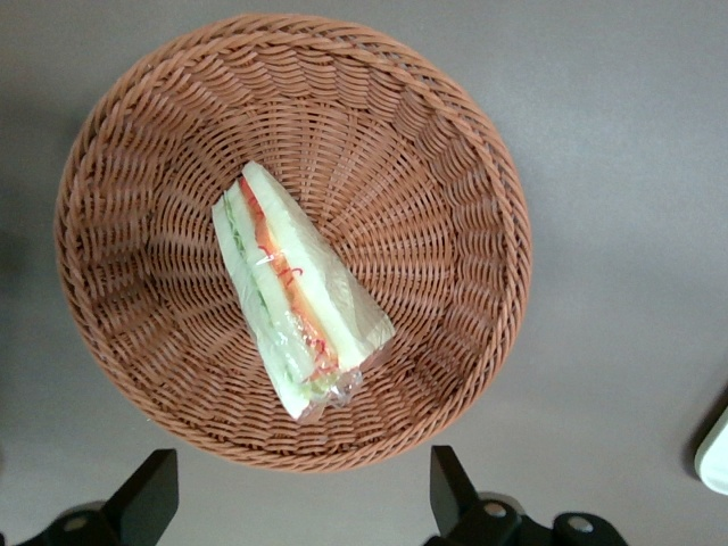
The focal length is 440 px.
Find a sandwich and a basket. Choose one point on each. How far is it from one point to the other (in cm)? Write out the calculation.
Sandwich: pixel (298, 292), depth: about 22.7 cm
Basket: pixel (455, 171), depth: about 27.3 cm
Offset across the image: about 11.7 cm
Depth offset = 27.3 - 22.7 = 4.6 cm
Straight-line distance = sqrt(offset across the image^2 + depth offset^2) = sqrt(11.7^2 + 4.6^2) = 12.6 cm
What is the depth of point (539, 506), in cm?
40.3
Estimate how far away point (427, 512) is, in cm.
40.4
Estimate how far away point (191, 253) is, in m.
0.31
